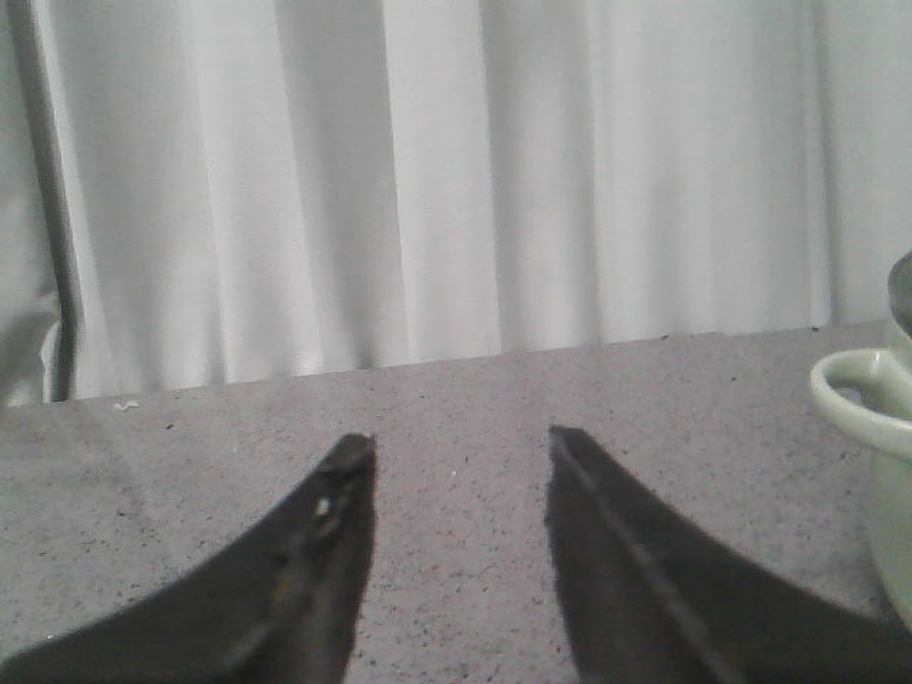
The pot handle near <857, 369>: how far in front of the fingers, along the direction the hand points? Around 147 mm forward.
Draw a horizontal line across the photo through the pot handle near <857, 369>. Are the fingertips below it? Yes.
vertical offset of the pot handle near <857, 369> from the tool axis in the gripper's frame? Go 43 mm down.
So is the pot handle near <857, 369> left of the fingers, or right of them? Right, no doubt.
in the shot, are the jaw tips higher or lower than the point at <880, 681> The jaw tips are higher in the shot.
